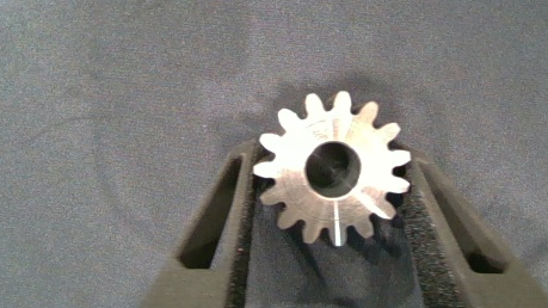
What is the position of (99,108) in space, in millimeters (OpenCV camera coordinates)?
(-57, -15, 130)

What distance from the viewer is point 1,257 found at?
0.440 feet

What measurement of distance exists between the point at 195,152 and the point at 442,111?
0.275ft

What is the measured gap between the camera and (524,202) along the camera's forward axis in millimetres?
129

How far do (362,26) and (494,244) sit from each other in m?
0.079

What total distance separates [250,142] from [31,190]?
7.6 cm

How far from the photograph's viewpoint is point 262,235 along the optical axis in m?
0.131

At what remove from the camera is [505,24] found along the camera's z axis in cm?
12.6

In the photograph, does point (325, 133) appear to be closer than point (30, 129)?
Yes

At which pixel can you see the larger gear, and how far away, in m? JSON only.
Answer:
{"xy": [333, 171], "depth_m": 0.120}

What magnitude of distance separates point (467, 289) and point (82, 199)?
0.389 ft

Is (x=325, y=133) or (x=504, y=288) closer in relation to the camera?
(x=504, y=288)

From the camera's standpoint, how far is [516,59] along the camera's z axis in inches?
4.98

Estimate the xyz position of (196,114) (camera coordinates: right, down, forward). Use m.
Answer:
(-0.025, -0.013, 0.130)

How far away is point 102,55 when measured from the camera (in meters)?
0.129

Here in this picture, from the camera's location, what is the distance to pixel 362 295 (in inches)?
5.22

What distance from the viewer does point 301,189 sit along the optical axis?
10.7 centimetres

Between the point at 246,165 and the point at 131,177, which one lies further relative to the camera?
the point at 131,177
